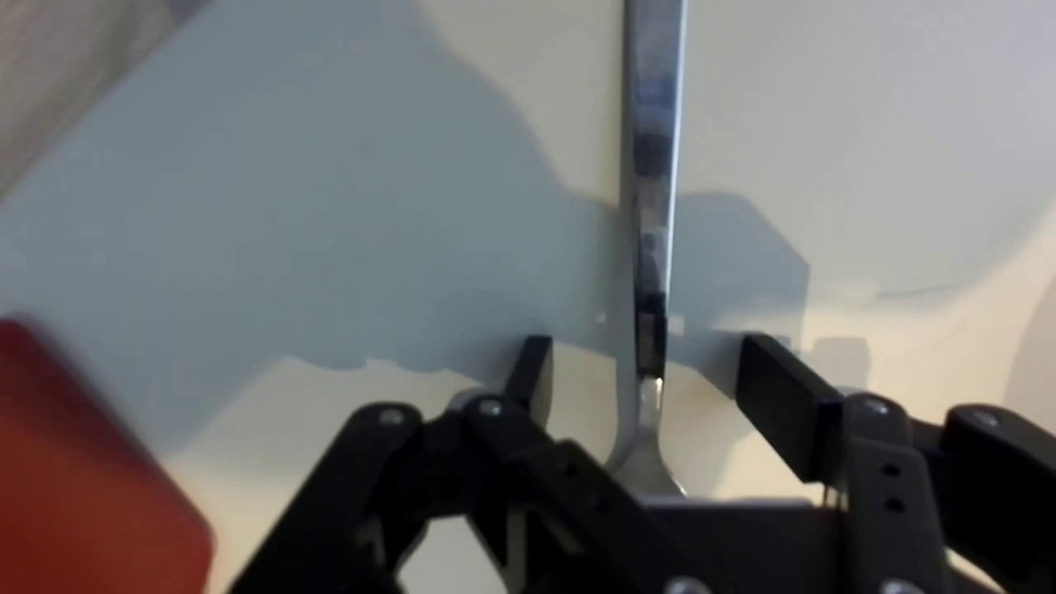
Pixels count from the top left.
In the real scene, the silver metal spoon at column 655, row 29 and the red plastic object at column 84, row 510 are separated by one hundred ninety-one millimetres, point to point.
